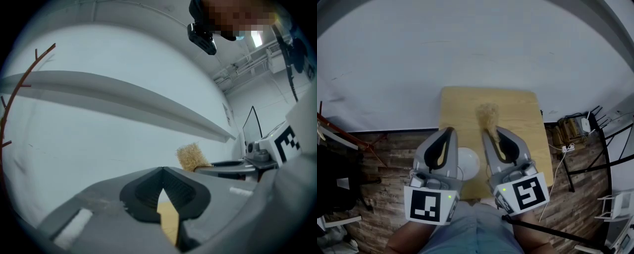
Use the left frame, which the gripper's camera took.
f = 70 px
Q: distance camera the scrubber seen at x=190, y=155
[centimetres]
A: The depth is 14.3 centimetres.
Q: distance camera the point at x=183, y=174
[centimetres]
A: The depth is 7.4 centimetres.
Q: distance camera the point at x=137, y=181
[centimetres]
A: The depth is 6.2 centimetres.
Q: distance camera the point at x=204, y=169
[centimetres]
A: The depth is 11.2 centimetres.
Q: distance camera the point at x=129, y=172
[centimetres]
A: The depth is 38.4 centimetres.
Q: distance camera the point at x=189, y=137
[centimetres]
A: The depth is 68.6 centimetres.
